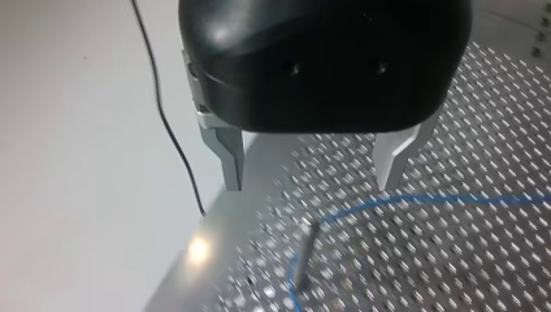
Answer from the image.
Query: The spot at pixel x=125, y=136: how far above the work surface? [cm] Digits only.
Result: 0.0
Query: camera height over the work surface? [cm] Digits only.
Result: 37.7
